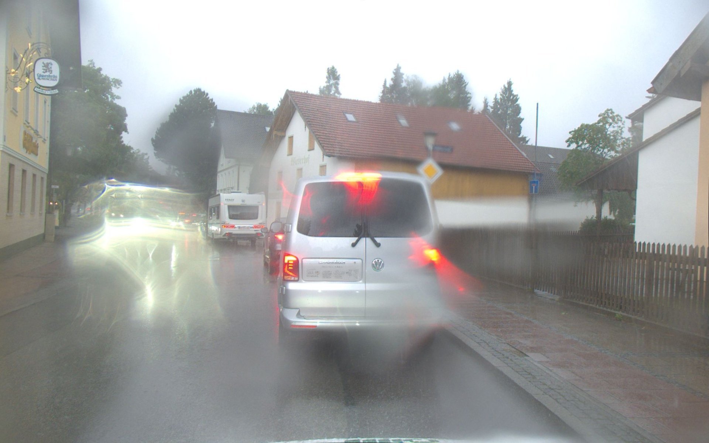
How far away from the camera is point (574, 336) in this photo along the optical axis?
23.6 ft

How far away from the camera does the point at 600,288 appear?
941cm

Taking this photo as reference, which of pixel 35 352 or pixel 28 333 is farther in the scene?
pixel 28 333

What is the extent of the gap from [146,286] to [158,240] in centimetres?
2467

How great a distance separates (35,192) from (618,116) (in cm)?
2690

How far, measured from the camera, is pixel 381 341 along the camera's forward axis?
6.24 metres

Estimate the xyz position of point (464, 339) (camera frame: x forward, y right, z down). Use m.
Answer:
(6.24, 1.09, 1.21)

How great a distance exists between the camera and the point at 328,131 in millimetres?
36487

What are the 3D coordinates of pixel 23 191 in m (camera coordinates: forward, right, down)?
(19.31, -10.92, -0.82)

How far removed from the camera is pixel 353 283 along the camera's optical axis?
20.7ft

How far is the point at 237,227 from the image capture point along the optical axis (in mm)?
29397

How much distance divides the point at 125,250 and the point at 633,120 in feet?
77.2

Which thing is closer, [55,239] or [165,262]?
[55,239]

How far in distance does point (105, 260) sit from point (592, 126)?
2390 centimetres

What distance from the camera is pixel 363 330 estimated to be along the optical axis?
6.18 m

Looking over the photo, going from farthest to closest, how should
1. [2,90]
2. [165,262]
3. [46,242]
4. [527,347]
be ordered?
[165,262] > [46,242] > [2,90] > [527,347]

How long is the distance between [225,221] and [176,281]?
52.3 ft

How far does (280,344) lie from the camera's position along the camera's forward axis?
6076mm

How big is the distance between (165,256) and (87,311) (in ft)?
91.2

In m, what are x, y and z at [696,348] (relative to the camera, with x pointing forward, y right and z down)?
(6.73, 3.80, 1.41)

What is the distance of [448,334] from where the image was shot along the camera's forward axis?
631 centimetres

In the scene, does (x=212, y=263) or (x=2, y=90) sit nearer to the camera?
(x=2, y=90)

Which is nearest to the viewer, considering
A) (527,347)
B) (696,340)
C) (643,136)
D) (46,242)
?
(527,347)
